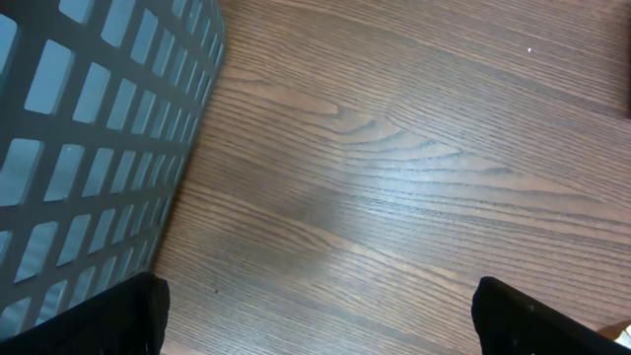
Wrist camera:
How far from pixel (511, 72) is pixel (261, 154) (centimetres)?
26.7 centimetres
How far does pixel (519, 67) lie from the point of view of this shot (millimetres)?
323 millimetres
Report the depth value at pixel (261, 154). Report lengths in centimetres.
32.5 centimetres
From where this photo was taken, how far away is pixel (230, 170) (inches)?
12.8 inches
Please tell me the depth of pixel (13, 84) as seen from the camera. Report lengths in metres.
0.108 metres
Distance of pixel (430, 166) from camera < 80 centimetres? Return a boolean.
True
